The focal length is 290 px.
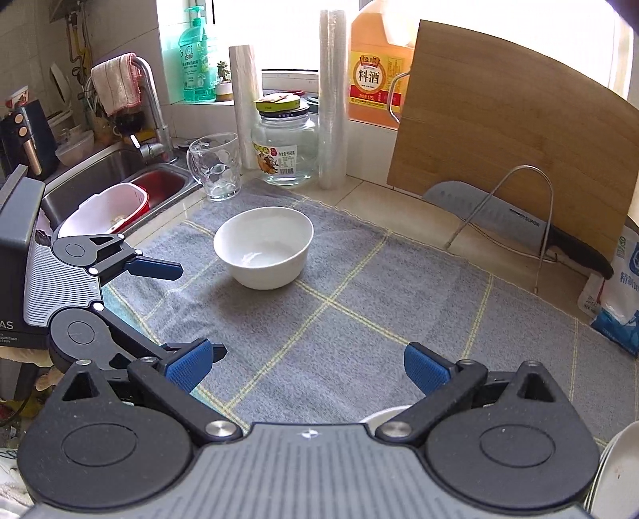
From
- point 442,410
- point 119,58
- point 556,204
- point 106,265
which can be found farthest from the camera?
point 119,58

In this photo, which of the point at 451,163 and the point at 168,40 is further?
the point at 168,40

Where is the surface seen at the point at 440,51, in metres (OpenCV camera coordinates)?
(0.170, -0.288, 0.276)

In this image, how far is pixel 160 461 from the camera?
0.127ft

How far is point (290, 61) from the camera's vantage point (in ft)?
1.894

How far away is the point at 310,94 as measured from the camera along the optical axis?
0.560 m

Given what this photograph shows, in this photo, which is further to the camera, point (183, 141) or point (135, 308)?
point (183, 141)

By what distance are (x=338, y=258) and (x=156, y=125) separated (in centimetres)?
54.6

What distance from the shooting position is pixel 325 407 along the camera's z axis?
0.235 m

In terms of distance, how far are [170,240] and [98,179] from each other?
680mm

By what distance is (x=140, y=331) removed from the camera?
28.7 centimetres

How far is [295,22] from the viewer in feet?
1.650

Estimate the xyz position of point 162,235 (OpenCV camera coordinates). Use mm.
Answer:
(-216, -57, 402)

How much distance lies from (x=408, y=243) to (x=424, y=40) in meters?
0.286

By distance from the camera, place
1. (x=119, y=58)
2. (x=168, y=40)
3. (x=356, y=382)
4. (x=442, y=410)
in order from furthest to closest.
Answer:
(x=168, y=40) → (x=119, y=58) → (x=356, y=382) → (x=442, y=410)

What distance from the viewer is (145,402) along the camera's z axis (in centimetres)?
7.3

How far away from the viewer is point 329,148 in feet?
1.449

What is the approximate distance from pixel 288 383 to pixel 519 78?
1.450 feet

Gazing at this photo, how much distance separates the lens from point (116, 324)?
15.6 centimetres

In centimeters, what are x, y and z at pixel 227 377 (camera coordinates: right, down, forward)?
(-7.5, 9.5, 25.6)

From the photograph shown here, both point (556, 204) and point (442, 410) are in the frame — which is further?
point (556, 204)

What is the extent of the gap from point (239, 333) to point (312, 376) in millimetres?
86

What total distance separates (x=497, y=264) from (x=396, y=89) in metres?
0.301
